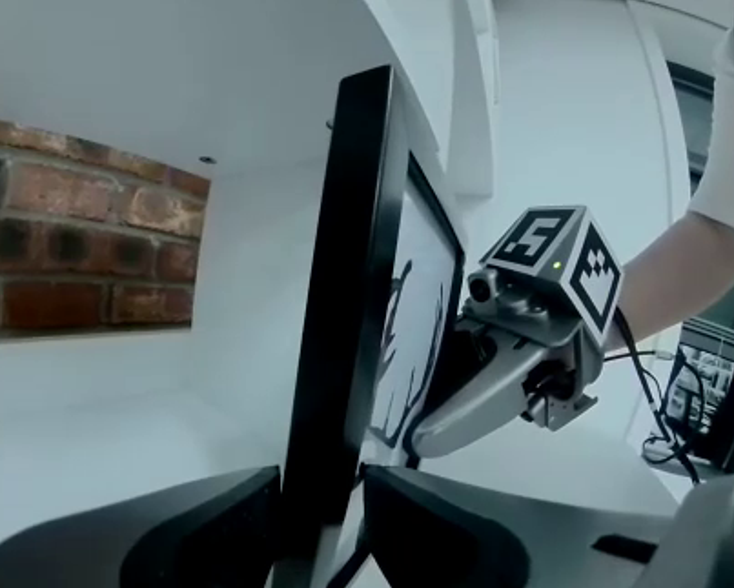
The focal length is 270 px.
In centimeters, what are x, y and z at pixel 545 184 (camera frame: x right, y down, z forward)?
(50.3, -31.3, 71.3)

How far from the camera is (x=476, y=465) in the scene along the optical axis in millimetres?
630

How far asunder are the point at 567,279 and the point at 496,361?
0.063 metres

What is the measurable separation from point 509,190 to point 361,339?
85.3 cm

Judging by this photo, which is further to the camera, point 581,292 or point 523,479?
point 523,479

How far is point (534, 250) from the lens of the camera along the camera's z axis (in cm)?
17.4

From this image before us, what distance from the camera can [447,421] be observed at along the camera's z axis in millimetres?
145

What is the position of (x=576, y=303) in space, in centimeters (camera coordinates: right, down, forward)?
(12.4, 0.2, 14.8)

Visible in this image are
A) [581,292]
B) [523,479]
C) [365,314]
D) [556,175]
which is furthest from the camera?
[556,175]

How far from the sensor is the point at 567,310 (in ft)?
0.520

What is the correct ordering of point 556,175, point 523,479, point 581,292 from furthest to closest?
point 556,175, point 523,479, point 581,292

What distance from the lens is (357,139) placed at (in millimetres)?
77

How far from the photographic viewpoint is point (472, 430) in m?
0.150

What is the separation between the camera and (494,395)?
0.489 feet

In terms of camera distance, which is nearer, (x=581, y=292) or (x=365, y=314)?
(x=365, y=314)

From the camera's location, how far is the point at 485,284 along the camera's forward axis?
20.2 centimetres

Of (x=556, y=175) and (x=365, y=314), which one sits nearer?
(x=365, y=314)

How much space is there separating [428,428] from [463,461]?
65.6 centimetres

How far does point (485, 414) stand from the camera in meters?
0.151

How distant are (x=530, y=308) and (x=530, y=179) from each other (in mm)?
739

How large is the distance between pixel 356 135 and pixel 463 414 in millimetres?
146

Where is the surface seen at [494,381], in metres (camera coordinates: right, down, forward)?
(0.075, 0.049, 0.151)

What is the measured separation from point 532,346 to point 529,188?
75.4 cm
